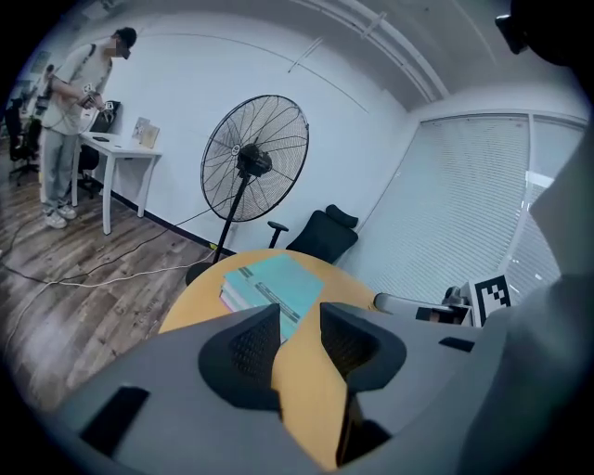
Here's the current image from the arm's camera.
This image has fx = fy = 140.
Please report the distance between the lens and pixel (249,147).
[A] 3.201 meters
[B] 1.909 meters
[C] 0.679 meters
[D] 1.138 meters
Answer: [C]
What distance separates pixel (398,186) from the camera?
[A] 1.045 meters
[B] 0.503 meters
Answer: [A]
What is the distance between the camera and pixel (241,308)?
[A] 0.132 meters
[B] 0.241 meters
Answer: [B]
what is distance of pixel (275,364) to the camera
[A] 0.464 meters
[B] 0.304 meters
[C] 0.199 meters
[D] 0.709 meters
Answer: [C]
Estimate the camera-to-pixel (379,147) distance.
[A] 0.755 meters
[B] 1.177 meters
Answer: [B]
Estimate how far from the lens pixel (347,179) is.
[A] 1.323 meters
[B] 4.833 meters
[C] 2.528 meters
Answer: [A]
